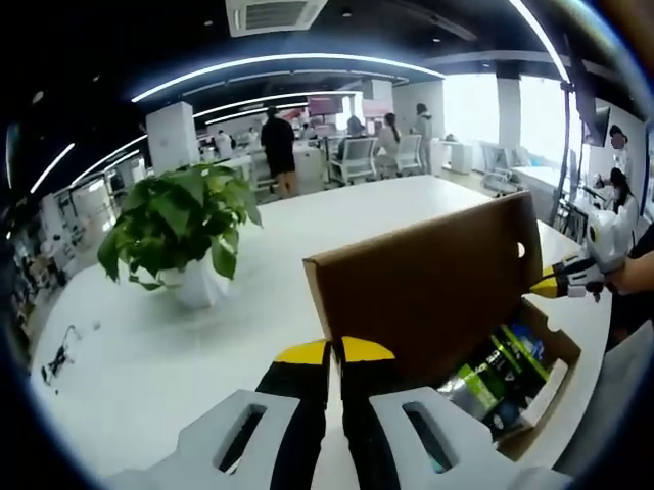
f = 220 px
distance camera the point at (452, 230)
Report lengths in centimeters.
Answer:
15.1 cm
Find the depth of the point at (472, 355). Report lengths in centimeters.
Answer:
19.7 cm
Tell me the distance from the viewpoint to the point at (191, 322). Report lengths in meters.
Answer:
0.364 m
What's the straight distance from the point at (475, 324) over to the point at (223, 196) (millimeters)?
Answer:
459 mm
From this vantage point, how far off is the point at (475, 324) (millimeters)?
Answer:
184 mm
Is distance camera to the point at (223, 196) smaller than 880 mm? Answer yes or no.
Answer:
yes
